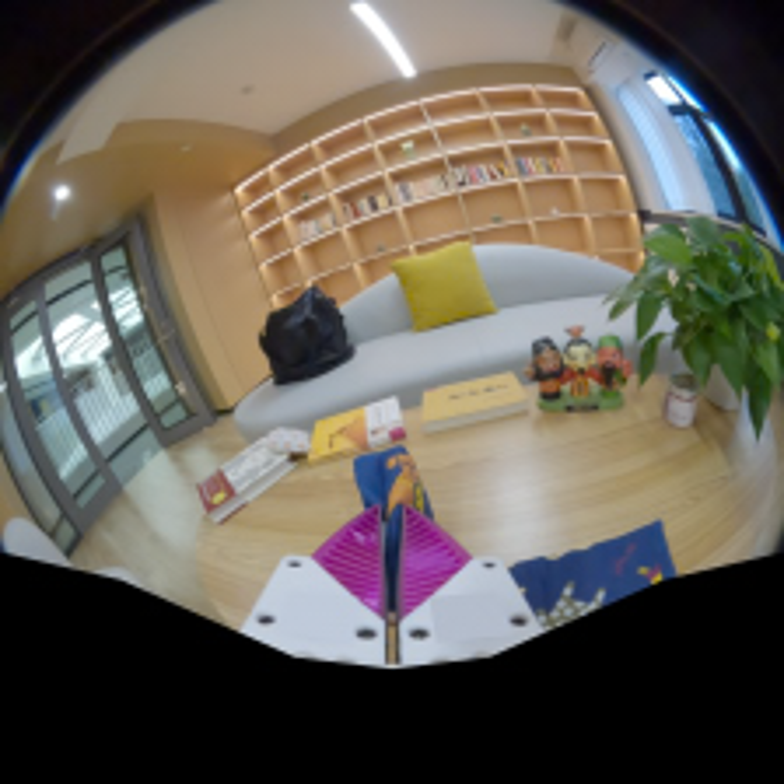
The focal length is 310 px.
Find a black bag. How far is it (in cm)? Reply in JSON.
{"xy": [306, 337], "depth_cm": 118.1}
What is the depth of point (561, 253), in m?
1.27
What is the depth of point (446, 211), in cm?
246.9
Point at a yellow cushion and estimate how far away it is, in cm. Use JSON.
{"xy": [446, 285], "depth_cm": 133.8}
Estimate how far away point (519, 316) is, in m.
1.19
